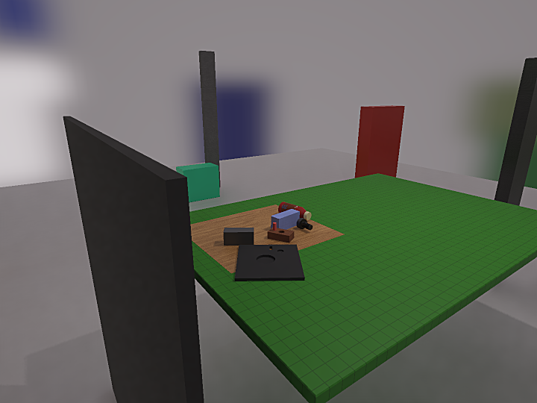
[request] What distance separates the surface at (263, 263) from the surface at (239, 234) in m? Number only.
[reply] 0.144
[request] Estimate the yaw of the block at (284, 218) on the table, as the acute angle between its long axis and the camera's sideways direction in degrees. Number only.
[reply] 44
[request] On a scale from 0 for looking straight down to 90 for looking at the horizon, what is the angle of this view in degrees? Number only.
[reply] 72
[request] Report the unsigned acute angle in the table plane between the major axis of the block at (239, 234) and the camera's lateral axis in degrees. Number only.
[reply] 2
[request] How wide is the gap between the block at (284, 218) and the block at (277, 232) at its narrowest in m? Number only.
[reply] 0.019
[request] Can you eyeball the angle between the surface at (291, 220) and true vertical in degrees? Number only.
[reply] 0
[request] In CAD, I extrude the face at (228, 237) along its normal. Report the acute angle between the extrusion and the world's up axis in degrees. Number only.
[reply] 90
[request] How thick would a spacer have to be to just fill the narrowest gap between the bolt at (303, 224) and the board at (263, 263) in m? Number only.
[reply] 0.116
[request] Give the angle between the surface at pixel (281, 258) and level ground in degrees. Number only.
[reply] 0
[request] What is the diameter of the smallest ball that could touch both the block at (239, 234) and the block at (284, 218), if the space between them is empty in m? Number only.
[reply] 0.104
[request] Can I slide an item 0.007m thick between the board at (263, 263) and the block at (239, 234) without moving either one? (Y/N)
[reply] Y
